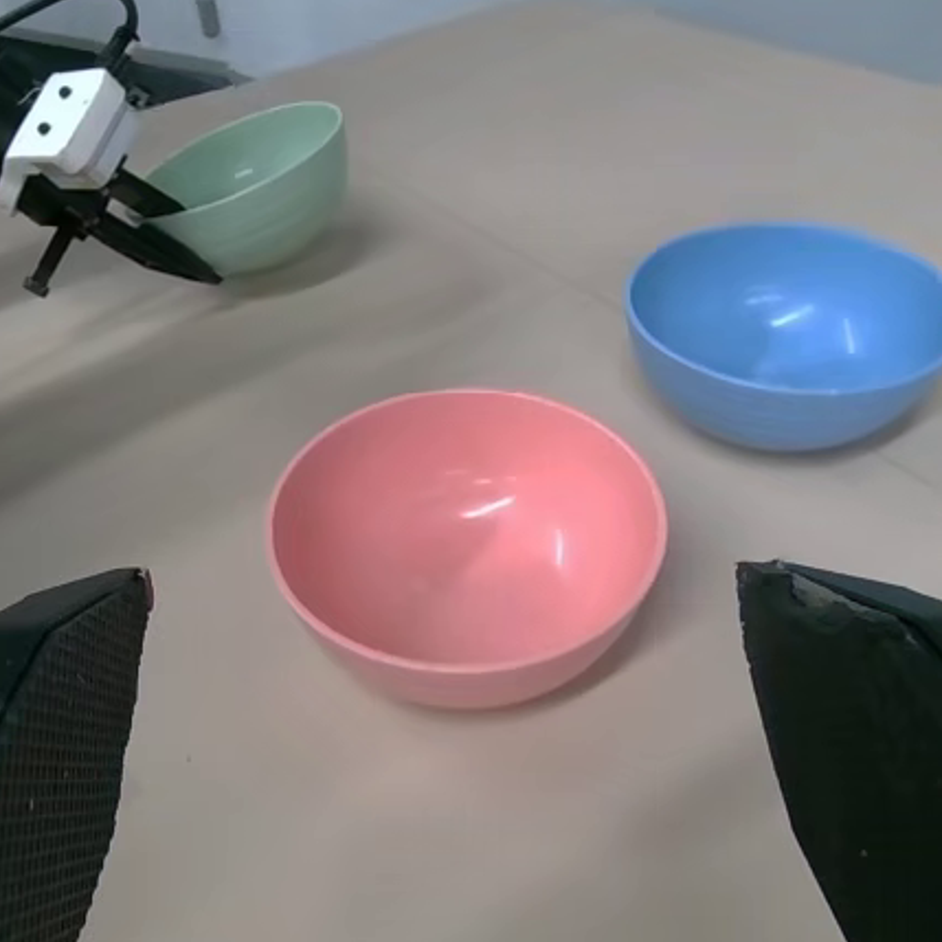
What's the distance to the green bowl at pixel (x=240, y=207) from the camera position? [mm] 453 millimeters.
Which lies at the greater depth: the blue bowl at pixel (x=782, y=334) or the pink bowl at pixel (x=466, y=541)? The blue bowl.
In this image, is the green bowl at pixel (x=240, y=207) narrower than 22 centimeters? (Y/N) Y.
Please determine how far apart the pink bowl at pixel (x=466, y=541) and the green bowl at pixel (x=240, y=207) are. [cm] 22.9 centimeters.
